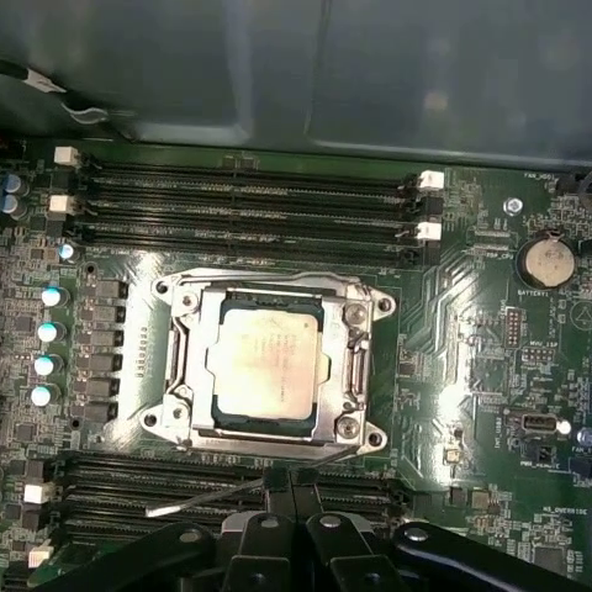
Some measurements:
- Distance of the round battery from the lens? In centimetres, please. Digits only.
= 20.0
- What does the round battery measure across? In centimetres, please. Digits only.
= 2.3
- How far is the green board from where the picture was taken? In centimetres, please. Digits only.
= 20.6
